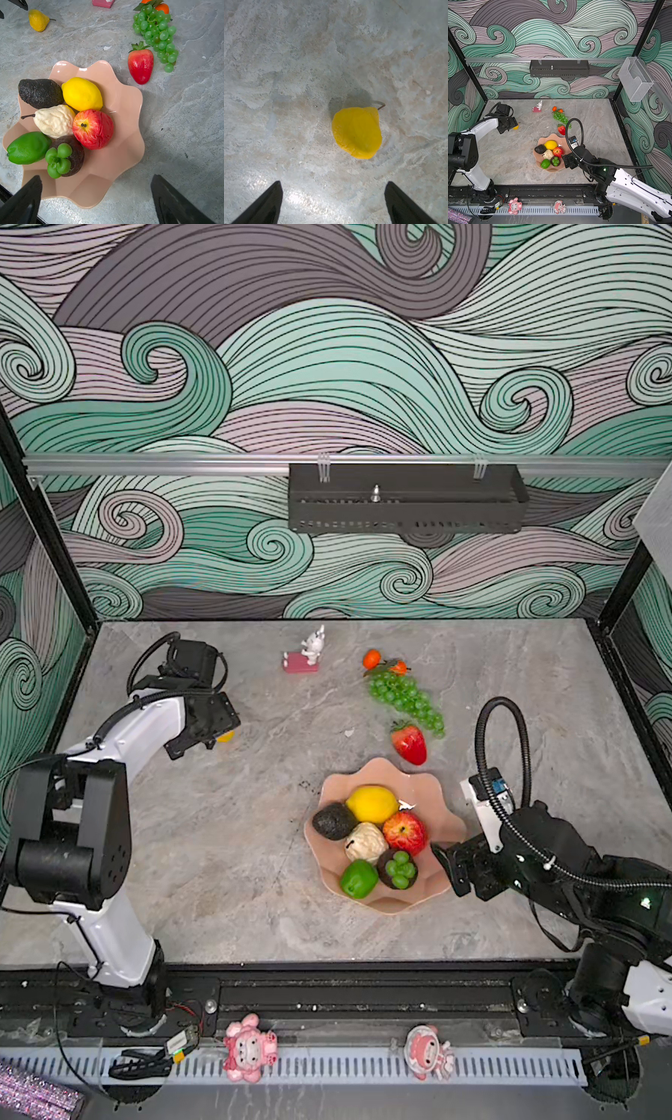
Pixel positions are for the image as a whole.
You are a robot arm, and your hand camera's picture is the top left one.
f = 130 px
Along the approach vector, what's the offset from the TCP to the red strawberry near (140, 66)?
22.9 centimetres
Which way should you move, and how far in each direction, so you point directly at the avocado near (40, 93)?
9.7 centimetres to the left; 1.2 centimetres up
Tell me the gap between the fingertips and the mangosteen near (75, 155).
10.6 centimetres
In the wrist camera image, what side-to-side and up-down translation aligns the tool tip with the lemon near (82, 94)?
2.3 centimetres to the left; 0.8 centimetres up
If the end effector travels 4 centimetres straight along where it's pointed, does it stop short of the apple near (93, 129)? Return a boolean.
true
Q: lateral offset of the knobbly pear near (55, 121) from the end effector's fingertips.
6.8 centimetres to the left
tcp to the lime near (28, 148) along the approach axis, how far
8.9 centimetres
